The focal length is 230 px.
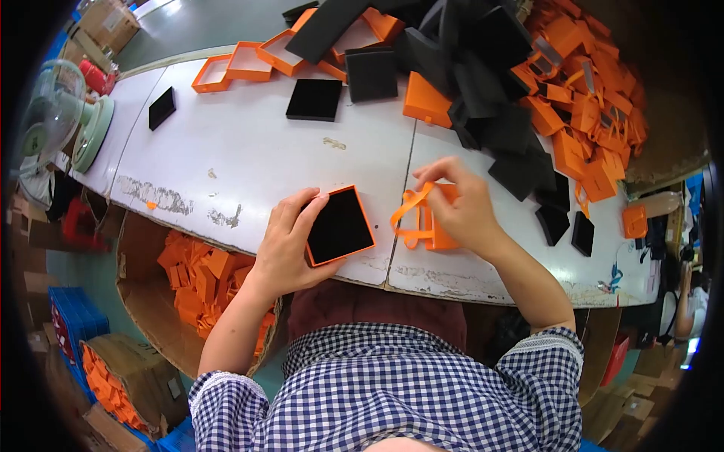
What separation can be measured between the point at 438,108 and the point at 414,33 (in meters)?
0.14

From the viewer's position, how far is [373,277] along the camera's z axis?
1.079ft

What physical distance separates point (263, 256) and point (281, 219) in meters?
0.06

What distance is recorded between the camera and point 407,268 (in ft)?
1.09

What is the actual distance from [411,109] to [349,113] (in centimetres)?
10.3

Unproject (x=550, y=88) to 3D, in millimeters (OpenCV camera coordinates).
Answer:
(399, -280, 310)

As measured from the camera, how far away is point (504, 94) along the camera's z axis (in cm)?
28.9

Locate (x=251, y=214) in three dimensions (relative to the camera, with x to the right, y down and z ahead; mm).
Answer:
(-174, -9, 330)

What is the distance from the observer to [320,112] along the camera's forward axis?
38.4 cm

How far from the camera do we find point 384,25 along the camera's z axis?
31.2 cm

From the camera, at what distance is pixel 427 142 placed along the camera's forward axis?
0.37 m

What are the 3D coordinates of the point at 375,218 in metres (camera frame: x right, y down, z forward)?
(0.017, -0.002, 0.340)

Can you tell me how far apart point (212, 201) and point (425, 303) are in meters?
0.42

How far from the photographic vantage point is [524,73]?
335 millimetres

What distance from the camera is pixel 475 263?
1.121 feet

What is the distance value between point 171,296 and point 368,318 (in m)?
1.00

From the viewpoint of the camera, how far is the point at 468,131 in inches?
12.63

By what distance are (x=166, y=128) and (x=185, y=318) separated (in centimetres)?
71.2
